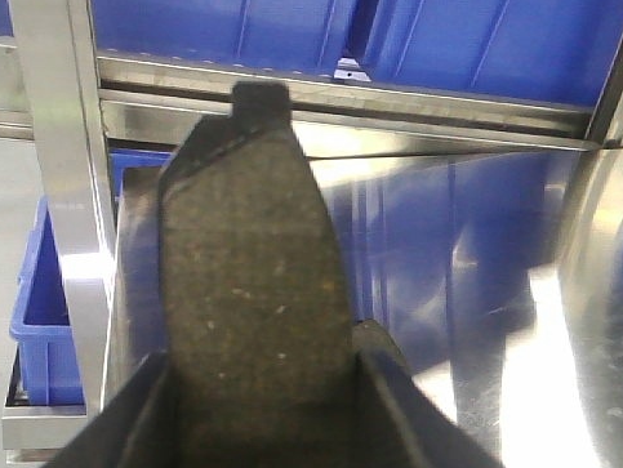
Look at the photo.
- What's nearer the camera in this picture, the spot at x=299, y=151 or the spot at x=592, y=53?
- the spot at x=299, y=151
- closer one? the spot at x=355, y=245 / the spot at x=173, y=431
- the spot at x=173, y=431
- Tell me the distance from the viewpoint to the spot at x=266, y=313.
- approx. 10.5 cm
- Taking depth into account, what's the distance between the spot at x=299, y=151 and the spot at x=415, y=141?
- approx. 61.9 cm
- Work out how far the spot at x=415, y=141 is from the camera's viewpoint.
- approx. 71.1 cm
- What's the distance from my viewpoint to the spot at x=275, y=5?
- approx. 71.8 cm
